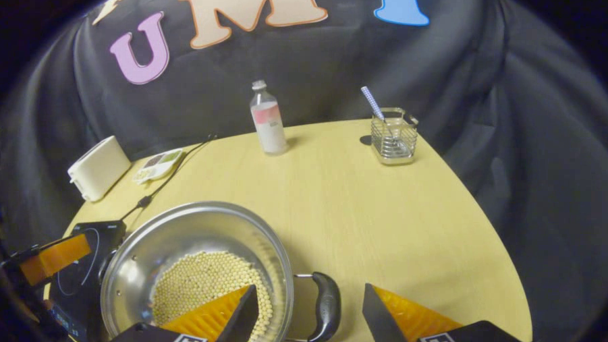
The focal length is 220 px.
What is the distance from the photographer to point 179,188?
18.34 inches

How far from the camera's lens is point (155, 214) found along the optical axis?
39.5 cm

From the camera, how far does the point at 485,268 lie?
0.192 metres

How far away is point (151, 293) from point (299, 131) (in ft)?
1.865

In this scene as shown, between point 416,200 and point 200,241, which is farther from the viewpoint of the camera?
point 416,200

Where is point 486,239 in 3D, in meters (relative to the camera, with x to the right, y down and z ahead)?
(0.283, 0.105, 0.232)

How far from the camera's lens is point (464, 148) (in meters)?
0.665

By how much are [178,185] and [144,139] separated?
0.416 metres

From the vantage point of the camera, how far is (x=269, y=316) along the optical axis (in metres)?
0.191

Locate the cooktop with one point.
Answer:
(81,270)

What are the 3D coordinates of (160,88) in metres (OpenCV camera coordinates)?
(-0.468, -0.335, 0.557)

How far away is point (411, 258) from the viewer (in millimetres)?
240

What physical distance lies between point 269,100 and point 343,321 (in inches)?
18.39

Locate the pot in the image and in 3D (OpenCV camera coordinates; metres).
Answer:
(182, 237), at (-0.186, 0.106, 0.279)

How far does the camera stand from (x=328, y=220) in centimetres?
32.3

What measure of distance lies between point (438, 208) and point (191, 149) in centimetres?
70.8

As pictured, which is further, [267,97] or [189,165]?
[189,165]

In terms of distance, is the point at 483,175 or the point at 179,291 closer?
the point at 179,291

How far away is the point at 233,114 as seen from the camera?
0.648m
